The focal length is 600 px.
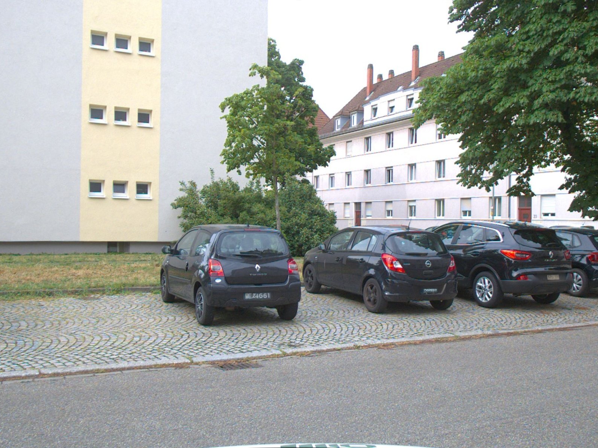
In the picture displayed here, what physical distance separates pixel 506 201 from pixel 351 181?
2078 centimetres

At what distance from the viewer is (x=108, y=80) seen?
77.3ft

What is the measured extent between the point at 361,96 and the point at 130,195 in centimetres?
4713

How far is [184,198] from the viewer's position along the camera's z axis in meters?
23.5

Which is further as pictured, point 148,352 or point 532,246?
point 532,246

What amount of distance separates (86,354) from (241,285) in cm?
263

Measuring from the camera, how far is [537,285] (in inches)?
443

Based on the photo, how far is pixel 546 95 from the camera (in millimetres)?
14893

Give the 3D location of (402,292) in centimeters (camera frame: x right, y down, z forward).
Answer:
(179, 113, 1045)

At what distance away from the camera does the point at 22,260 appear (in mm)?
19457

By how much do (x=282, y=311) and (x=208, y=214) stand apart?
13.3 m

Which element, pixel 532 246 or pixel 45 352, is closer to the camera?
pixel 45 352

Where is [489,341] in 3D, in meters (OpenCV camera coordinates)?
(2.74, 1.62, 8.72)

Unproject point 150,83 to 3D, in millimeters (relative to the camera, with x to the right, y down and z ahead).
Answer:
(-5992, -5404, 24286)

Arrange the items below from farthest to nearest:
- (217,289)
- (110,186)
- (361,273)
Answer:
(110,186)
(361,273)
(217,289)

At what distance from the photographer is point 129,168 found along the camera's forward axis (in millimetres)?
23951

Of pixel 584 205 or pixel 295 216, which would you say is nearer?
pixel 584 205

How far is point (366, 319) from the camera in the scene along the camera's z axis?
395 inches

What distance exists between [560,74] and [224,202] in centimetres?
1242

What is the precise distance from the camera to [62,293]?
38.1 ft

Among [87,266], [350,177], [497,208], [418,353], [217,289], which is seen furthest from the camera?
[350,177]

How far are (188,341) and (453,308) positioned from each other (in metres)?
5.48

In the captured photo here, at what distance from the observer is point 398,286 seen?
34.4ft
